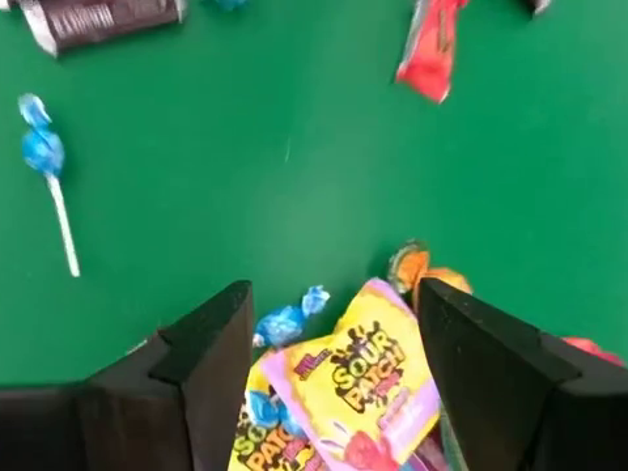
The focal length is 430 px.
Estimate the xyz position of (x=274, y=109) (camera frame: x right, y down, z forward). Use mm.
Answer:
(-24, -75, 252)

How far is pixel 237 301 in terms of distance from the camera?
0.292 ft

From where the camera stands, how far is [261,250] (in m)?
0.236

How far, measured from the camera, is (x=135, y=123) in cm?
23.3

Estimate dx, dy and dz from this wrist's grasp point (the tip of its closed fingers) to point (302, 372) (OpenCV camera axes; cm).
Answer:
(-1.0, 4.5, 8.9)

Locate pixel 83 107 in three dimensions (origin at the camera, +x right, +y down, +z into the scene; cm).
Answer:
(-12.8, -7.1, 22.9)

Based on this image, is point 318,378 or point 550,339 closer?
point 550,339

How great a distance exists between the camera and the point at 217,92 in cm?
24.7

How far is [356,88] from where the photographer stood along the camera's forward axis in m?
0.266

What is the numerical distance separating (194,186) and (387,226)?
0.114m

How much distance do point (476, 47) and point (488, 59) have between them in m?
0.011

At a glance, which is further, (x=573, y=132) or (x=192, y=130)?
(x=573, y=132)

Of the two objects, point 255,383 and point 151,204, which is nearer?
point 255,383

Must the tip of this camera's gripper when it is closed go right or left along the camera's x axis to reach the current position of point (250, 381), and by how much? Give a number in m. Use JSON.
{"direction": "left", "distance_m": 0.036}

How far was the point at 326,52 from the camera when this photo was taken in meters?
0.266

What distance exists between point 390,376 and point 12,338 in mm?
188

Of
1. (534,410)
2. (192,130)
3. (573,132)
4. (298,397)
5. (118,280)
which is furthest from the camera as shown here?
(573,132)

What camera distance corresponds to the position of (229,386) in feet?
0.262

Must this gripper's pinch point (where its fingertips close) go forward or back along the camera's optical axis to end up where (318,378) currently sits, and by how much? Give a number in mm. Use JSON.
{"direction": "forward", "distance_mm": 89}

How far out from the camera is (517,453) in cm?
6.9

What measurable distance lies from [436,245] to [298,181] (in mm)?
90

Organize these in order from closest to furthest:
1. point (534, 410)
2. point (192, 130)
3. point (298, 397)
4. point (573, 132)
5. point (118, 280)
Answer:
point (534, 410)
point (298, 397)
point (118, 280)
point (192, 130)
point (573, 132)

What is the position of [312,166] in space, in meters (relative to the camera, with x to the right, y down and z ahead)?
(-0.002, -0.040, 0.251)

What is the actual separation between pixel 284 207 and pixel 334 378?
97 mm

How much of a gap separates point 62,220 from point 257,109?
0.122 m

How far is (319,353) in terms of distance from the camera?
0.656ft

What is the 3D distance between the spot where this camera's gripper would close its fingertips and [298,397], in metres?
0.105
